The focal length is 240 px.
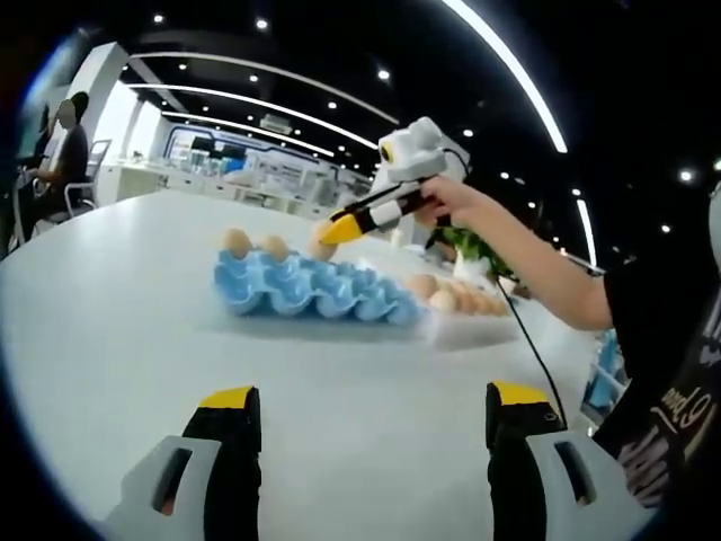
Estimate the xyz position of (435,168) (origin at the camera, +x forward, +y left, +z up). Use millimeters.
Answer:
(259, -80, 129)

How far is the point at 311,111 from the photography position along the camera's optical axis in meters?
4.061

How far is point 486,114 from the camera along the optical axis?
2.497 metres

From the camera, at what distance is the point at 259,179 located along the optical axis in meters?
2.670

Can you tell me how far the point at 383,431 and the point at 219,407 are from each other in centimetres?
10.0

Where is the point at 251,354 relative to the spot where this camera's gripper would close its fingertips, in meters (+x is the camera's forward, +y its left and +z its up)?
(0.029, 0.082, -0.007)

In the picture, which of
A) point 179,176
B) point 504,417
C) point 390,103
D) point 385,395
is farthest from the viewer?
point 390,103

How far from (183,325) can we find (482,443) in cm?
24.6

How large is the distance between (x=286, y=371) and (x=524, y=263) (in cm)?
29.2

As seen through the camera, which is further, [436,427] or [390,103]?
[390,103]

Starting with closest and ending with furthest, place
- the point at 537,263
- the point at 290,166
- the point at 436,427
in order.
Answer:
1. the point at 436,427
2. the point at 537,263
3. the point at 290,166

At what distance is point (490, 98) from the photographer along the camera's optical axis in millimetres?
2131

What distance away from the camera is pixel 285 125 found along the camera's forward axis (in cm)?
492.5

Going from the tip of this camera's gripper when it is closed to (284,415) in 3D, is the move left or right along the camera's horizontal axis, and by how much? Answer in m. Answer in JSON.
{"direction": "left", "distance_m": 0.046}

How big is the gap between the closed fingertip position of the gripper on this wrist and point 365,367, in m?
0.072

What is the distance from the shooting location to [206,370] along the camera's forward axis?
119mm

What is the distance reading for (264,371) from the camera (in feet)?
0.470

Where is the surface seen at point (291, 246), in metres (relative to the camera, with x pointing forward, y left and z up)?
(0.498, 0.167, 0.065)

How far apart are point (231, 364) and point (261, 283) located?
85 millimetres

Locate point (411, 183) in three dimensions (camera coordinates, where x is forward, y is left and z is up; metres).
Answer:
(0.265, -0.051, 0.109)

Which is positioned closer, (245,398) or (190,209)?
(245,398)

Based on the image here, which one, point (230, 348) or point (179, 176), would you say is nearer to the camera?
point (230, 348)

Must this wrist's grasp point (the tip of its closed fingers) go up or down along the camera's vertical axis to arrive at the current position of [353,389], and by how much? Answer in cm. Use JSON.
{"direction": "down", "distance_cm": 3.2}

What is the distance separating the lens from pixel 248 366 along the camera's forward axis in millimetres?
140

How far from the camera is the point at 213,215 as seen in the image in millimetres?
516

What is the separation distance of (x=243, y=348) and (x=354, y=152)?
606.7 cm

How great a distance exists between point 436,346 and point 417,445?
15.8cm
